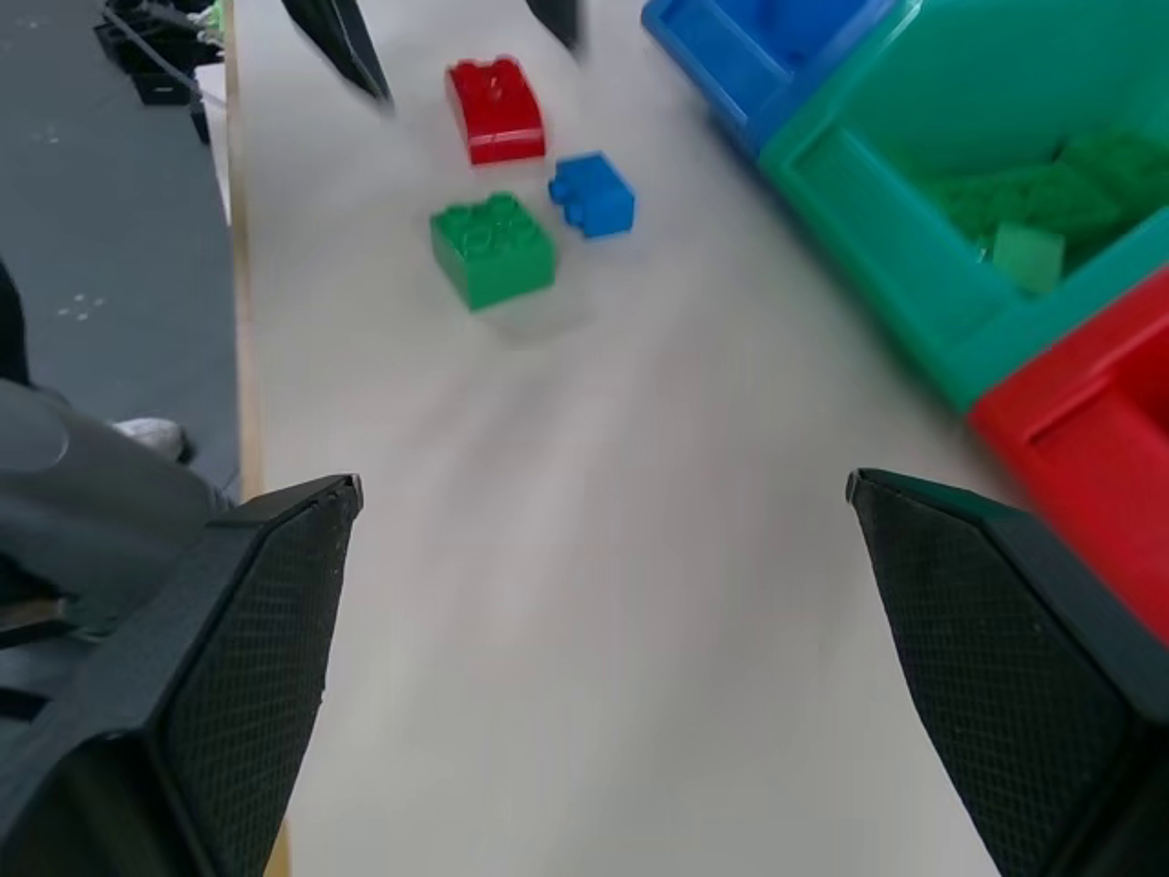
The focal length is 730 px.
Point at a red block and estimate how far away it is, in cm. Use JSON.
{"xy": [494, 101], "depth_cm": 29.9}
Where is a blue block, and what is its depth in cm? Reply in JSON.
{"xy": [587, 187], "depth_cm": 26.6}
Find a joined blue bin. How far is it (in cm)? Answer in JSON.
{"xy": [757, 55], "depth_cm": 26.4}
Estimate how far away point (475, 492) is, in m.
0.20
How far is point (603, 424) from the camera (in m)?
0.21
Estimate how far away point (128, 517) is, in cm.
38.7
